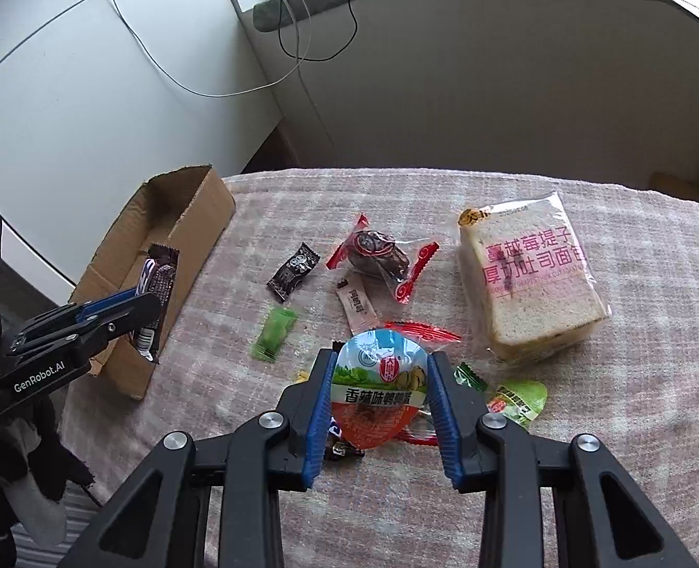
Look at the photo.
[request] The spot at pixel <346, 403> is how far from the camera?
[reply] I'd estimate 0.114m.
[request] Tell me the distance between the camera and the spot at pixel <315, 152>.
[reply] Maybe 0.804m.
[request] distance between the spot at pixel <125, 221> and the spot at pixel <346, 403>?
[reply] ~0.422m
